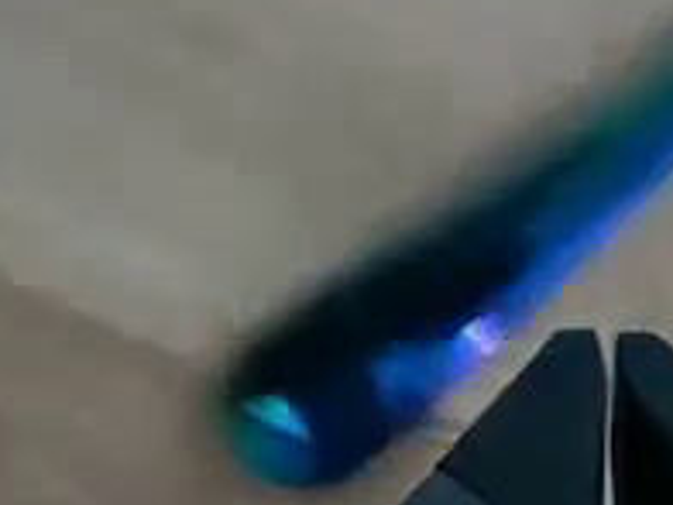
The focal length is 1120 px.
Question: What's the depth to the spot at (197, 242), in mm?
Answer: 115 mm

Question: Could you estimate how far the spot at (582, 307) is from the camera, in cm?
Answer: 13.1 cm

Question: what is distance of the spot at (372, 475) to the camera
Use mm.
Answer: 130 mm

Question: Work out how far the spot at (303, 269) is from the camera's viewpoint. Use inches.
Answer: 4.7 in

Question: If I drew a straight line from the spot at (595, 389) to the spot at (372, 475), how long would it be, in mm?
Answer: 47 mm

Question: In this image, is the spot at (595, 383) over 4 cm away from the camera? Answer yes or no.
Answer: Yes

